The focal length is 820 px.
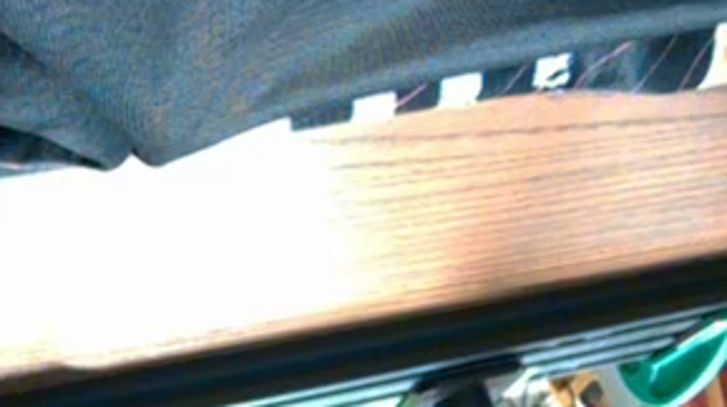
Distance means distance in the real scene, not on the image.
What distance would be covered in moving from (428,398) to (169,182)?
17.9 cm

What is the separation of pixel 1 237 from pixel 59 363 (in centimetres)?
8.5

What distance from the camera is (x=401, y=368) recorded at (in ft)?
1.00

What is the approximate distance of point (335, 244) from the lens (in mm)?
243

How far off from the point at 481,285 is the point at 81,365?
0.480 ft

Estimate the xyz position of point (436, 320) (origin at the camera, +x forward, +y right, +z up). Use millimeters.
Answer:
(317, 27, -45)

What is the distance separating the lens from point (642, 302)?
1.134 feet

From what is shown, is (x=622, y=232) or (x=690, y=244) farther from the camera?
(x=690, y=244)

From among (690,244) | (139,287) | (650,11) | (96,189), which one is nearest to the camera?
(650,11)

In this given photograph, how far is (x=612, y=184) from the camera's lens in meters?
0.27

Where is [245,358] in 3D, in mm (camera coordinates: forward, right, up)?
(290, -43, -56)

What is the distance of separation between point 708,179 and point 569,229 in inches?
1.82

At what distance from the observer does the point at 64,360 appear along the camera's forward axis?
0.25 m

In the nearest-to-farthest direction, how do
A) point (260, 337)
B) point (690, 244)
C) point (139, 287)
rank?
point (139, 287), point (260, 337), point (690, 244)

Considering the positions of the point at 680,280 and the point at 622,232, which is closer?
the point at 622,232

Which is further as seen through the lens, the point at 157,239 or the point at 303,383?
the point at 303,383

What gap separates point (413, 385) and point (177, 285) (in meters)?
0.12

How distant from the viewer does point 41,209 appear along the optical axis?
18.0 cm

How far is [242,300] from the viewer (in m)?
0.26

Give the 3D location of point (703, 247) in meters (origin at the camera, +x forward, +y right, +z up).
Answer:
(0.347, 0.134, -0.018)

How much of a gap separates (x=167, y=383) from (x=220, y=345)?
2.3cm

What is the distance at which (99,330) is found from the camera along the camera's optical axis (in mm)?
242

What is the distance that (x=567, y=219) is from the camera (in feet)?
0.91
